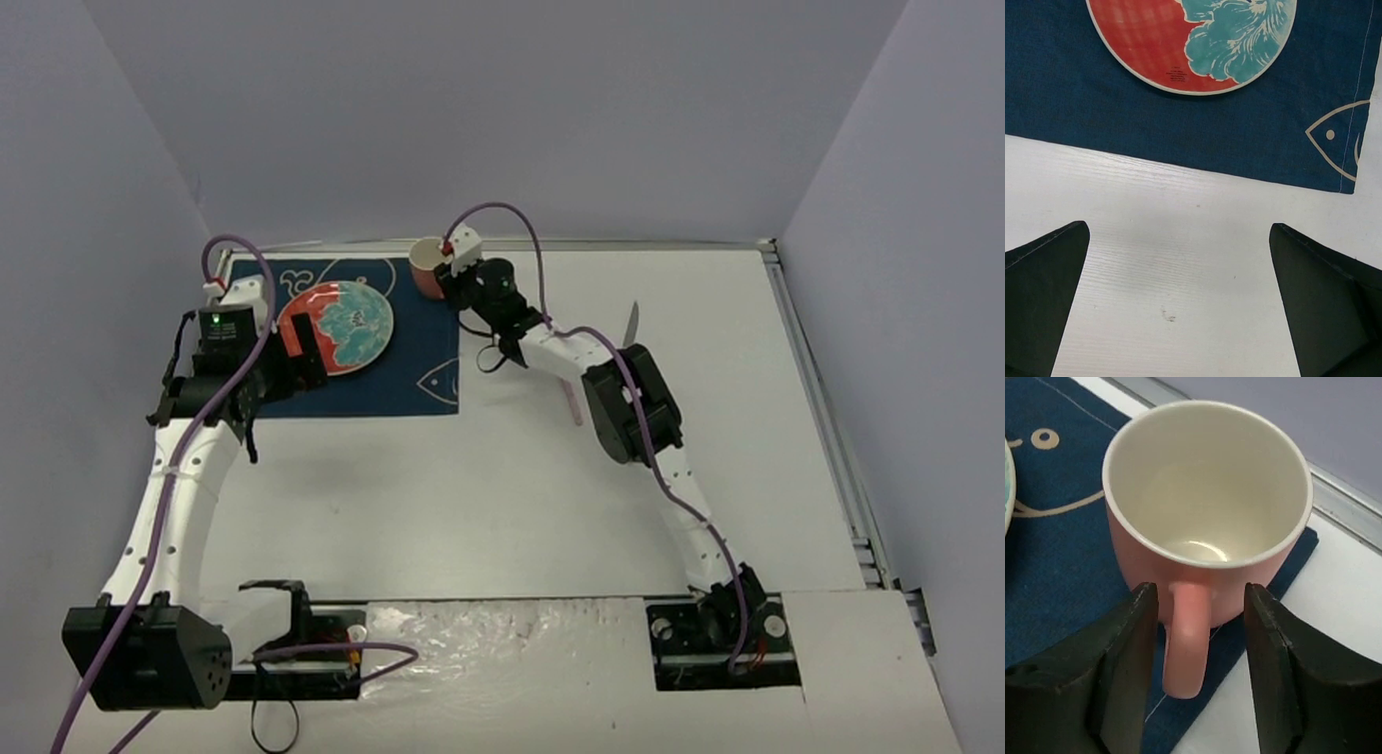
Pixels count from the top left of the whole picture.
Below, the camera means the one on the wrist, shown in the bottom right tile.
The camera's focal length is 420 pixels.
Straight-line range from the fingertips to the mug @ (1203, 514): 72 mm.
